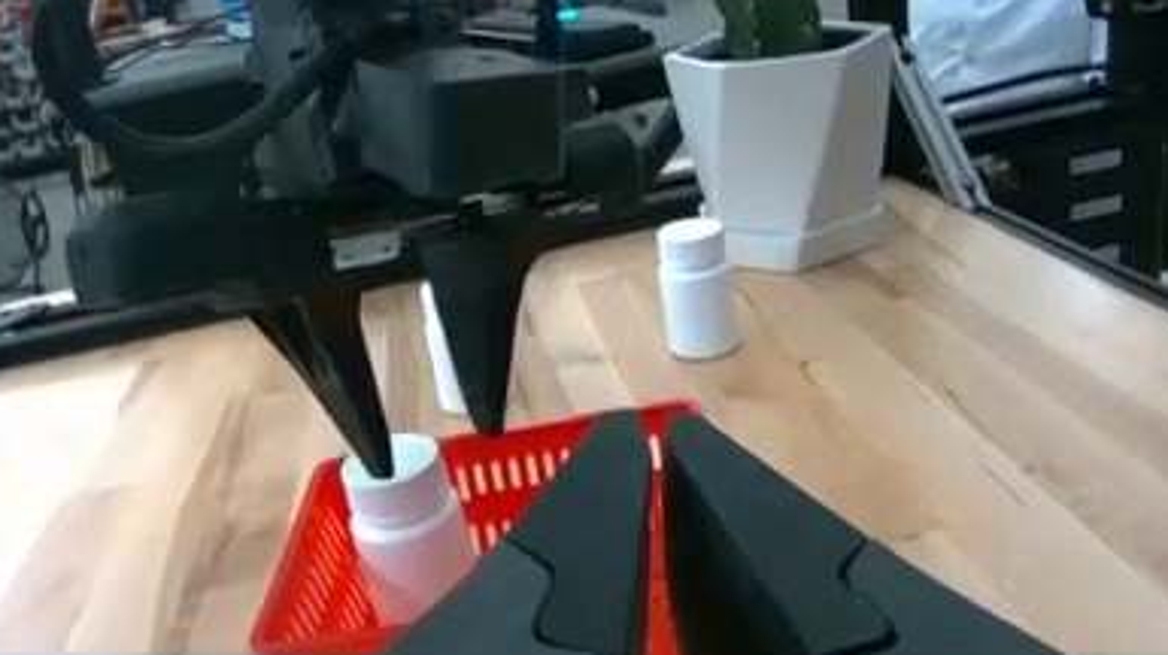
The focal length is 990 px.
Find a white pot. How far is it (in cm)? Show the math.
Position in the image: (781, 119)
Opposite edges: (779, 58), (801, 269)
Size in pixels = √((801 − 779)² + (269 − 58)²) = 212 px
True size ≈ 12.9 cm
Depth = focal length × true size / size in pixels = 990 × 12.9 / 212 = 60.2 cm
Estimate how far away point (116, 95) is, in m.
0.24
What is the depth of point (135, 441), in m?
0.56
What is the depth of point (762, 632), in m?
0.07
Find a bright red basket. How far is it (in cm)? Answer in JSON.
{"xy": [317, 614], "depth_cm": 32.7}
